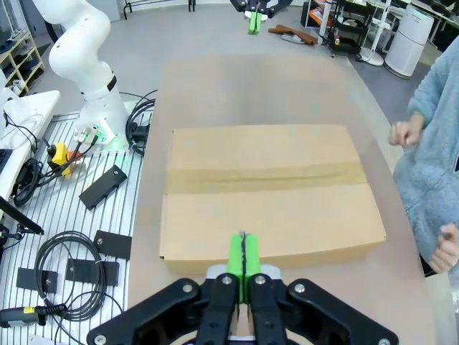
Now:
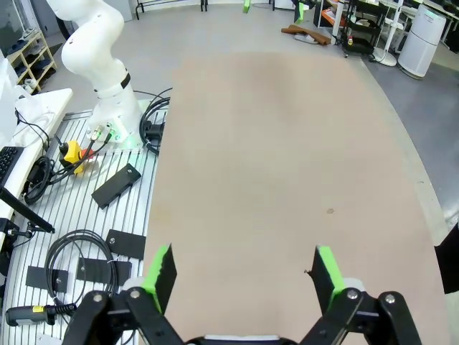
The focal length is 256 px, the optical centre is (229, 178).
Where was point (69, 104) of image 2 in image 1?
[57, 106]
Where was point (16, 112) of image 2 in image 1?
[5, 114]
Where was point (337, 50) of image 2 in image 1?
[324, 50]
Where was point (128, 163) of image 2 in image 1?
[114, 165]
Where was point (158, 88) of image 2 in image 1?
[144, 90]
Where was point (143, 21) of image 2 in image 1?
[130, 20]
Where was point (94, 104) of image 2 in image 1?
[81, 106]
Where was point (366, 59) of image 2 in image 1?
[353, 58]
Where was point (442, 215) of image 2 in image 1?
hidden
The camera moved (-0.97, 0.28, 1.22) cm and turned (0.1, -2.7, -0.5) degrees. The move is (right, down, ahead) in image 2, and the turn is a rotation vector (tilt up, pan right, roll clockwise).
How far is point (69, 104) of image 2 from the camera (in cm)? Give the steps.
In image 1: (57, 106)
Lens distortion: too large to triangulate
Estimated depth ≈ 210.8 cm
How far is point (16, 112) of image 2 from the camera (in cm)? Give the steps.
In image 1: (5, 114)
Lens distortion: too large to triangulate
Estimated depth ≈ 79.7 cm
